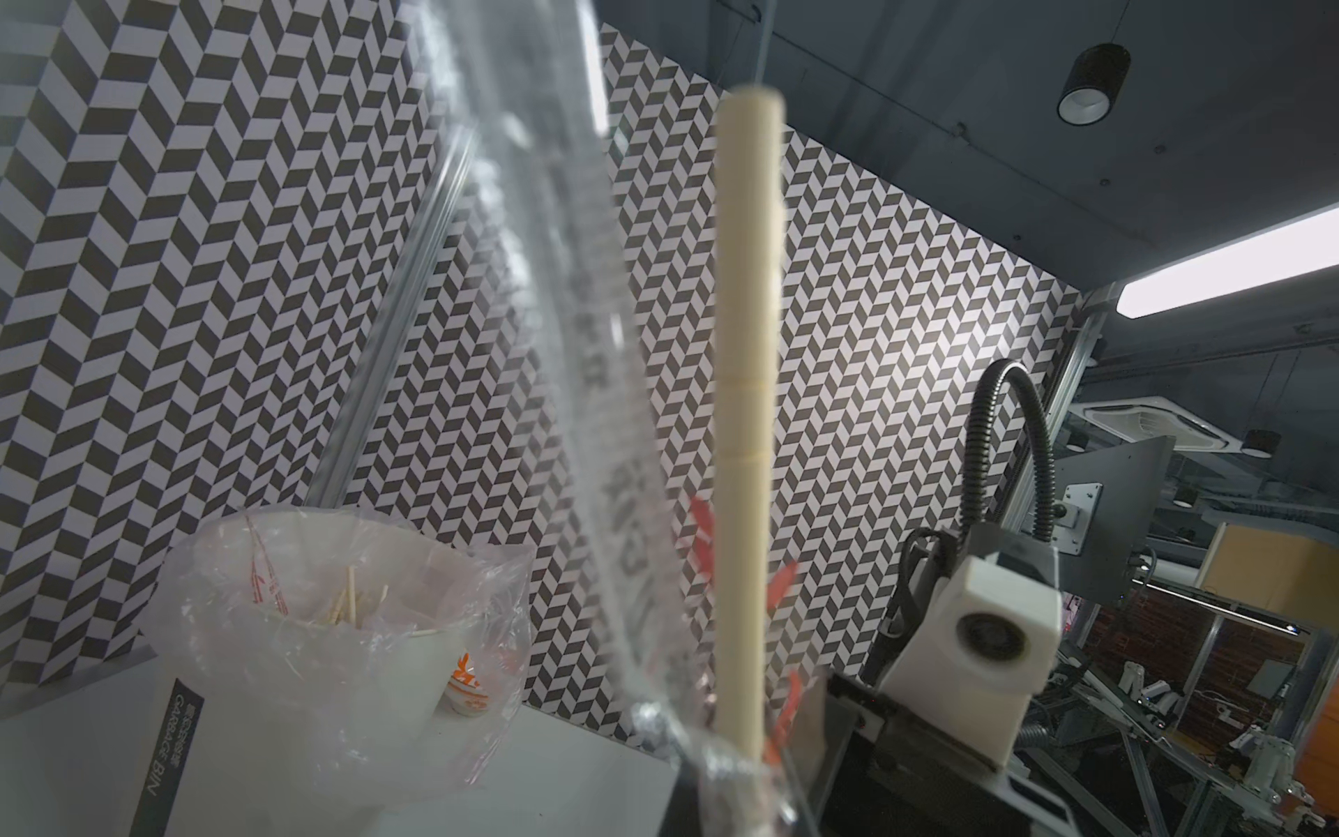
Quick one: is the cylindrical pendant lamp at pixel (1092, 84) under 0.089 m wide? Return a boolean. false
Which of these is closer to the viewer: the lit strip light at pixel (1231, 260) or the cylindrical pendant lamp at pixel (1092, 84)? the lit strip light
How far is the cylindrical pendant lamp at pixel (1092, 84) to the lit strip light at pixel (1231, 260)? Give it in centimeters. 122.0 cm
